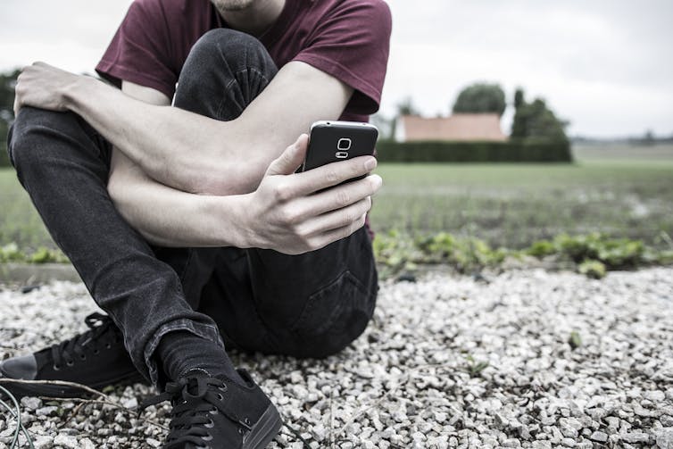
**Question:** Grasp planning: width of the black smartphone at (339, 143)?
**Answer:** I'd estimate 2.8 in.

